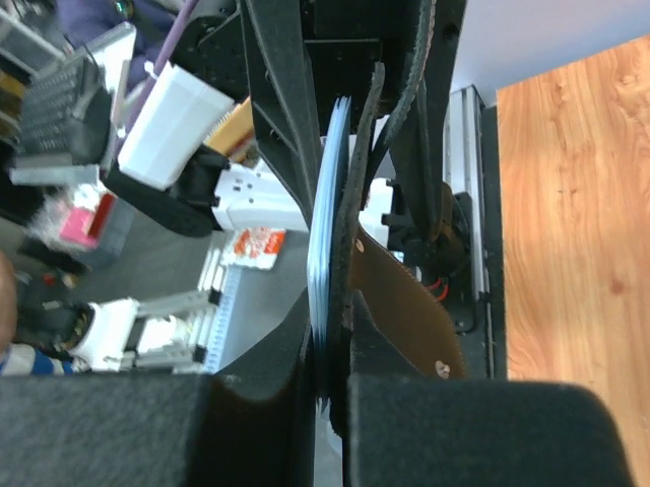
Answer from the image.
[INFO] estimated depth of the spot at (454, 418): 3.1 centimetres
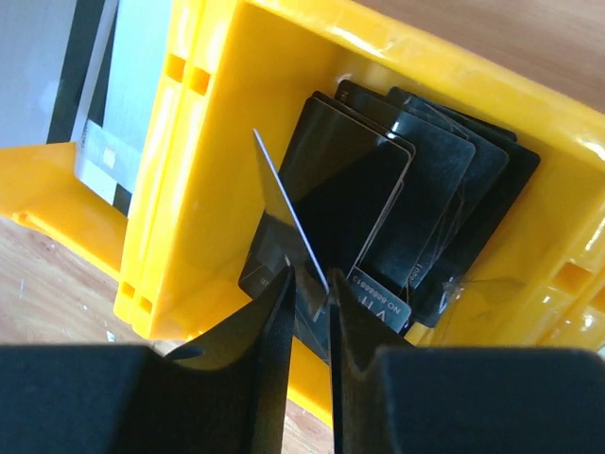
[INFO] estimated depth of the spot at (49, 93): 20.1 centimetres
